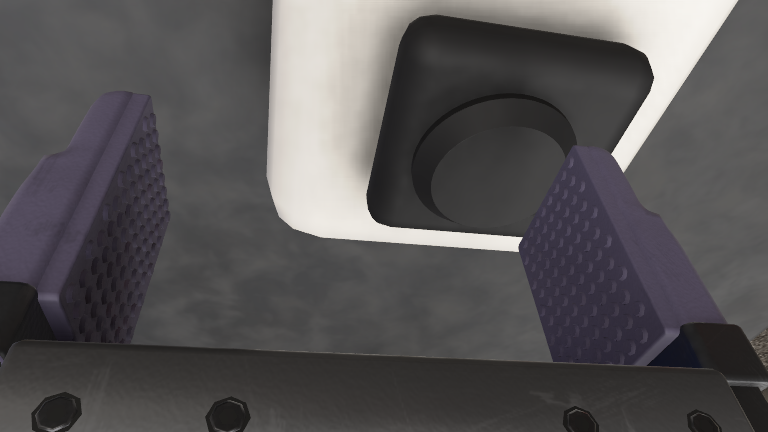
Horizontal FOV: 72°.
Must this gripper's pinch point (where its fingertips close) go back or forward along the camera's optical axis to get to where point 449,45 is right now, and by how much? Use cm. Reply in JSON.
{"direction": "forward", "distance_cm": 3.2}

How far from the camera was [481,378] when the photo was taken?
0.225 feet

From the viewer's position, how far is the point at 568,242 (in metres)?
0.124

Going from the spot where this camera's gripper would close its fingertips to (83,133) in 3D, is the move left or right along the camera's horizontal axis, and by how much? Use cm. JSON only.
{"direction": "left", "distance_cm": 5.0}

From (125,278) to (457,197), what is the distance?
120mm

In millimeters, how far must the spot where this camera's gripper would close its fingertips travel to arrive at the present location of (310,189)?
114

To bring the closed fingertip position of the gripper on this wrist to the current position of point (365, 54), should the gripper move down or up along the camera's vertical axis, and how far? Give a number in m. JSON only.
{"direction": "up", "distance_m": 0.051}

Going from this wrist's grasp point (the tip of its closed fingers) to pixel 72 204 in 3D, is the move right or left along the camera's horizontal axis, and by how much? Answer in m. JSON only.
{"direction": "left", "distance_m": 0.045}

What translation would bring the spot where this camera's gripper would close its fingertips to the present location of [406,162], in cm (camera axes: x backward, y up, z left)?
(-6.1, 1.1, -1.3)

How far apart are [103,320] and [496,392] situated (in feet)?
0.220

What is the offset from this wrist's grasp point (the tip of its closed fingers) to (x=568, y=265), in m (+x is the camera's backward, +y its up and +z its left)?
(0.009, -0.020, -0.048)

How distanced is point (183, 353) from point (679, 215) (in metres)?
0.492

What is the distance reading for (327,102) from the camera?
20.8 centimetres

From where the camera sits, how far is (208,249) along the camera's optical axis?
45.6 cm

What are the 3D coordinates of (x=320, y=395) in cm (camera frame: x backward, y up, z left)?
(-6.3, -2.2, 0.8)

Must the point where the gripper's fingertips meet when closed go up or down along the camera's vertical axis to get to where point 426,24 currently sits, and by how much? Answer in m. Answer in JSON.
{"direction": "up", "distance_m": 0.052}

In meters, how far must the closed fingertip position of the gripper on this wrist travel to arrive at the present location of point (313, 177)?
0.108

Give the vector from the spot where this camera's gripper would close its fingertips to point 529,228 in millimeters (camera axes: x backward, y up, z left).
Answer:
(-13, -12, -45)

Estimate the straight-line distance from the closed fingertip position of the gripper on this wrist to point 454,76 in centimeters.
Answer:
5.8

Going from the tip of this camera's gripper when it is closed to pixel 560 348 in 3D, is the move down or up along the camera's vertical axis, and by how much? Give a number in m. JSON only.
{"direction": "down", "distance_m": 0.039}
